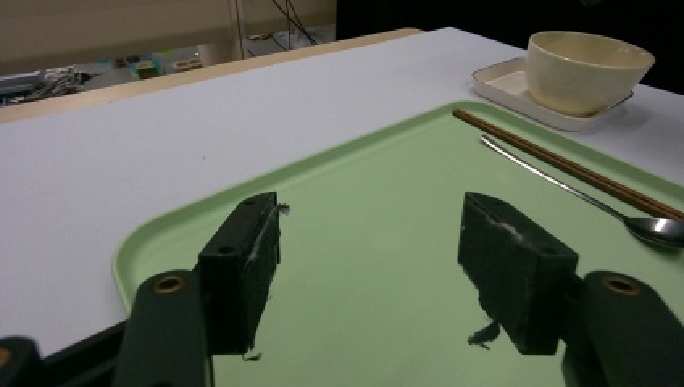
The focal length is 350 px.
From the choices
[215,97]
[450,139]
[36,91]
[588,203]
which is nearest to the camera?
[588,203]

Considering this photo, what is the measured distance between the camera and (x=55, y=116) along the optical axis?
13.44 inches

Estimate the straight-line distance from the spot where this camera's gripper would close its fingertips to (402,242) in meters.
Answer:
0.129

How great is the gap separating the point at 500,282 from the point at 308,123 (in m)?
0.300

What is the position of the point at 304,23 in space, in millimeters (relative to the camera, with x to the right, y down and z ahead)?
(-175, -784, 1606)

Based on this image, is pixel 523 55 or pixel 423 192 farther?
pixel 523 55

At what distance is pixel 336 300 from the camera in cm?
19.9

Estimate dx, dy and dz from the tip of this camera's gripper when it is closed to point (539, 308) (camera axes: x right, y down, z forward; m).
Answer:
(0.031, 0.016, -0.041)

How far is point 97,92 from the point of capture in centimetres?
42.7

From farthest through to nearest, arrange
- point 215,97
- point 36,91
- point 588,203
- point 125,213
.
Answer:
point 36,91, point 215,97, point 588,203, point 125,213

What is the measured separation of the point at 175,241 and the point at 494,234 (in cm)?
20.4

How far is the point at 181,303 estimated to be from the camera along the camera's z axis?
6.2 centimetres

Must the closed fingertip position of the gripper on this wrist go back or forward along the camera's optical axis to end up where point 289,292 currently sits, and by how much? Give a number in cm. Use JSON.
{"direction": "forward", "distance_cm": 8.8}

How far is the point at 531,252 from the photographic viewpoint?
0.072m

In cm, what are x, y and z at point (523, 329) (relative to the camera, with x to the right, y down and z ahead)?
(3.9, 2.9, 7.5)

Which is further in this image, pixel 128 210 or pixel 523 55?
pixel 523 55

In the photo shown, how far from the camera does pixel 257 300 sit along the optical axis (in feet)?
0.263

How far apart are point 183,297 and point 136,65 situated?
2227 millimetres

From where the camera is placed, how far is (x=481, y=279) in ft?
0.299

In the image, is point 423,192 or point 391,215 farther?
point 423,192

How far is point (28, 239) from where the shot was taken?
0.735ft

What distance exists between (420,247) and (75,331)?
7.91 inches

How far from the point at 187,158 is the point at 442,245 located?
8.67 inches

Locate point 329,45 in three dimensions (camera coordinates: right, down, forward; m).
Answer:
(-0.021, -0.257, 0.609)

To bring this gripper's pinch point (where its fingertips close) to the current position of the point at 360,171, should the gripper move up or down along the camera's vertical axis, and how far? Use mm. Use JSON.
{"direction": "up", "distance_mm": 26}

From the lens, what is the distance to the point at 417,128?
35.5cm

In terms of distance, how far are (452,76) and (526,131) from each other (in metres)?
0.159
